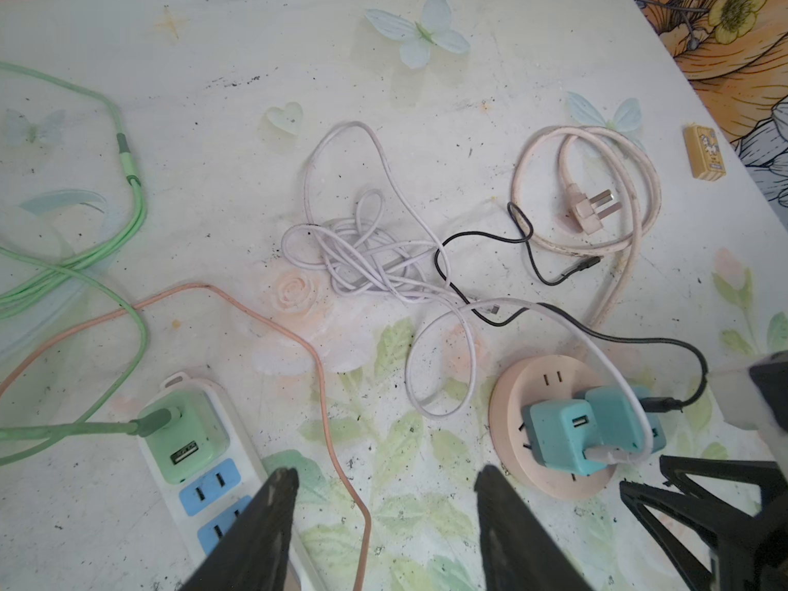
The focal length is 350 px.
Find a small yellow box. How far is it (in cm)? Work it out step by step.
Position in the image: (699, 137)
Edges: (697, 125), (711, 180)
Size in pixels = √((711 − 697)² + (180 − 125)²) = 57 px
Physical size ≈ 6.5 cm
Distance from the camera = focal length × physical size ÷ size in pixels = 350 × 6.5 ÷ 57 = 39.9 cm
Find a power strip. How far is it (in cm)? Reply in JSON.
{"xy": [206, 501], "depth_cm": 21.1}
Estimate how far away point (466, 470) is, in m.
0.275
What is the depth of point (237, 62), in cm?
32.8
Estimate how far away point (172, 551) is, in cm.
22.5
